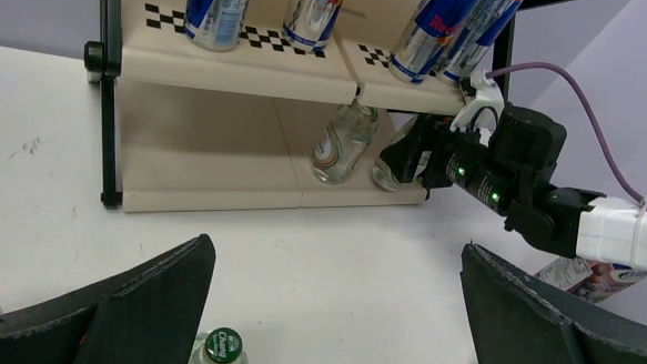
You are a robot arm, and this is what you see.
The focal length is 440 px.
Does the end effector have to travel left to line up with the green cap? yes
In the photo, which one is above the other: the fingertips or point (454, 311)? the fingertips
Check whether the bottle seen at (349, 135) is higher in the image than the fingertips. yes
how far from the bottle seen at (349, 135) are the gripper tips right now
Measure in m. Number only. 0.443
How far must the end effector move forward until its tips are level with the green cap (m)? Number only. 0.035
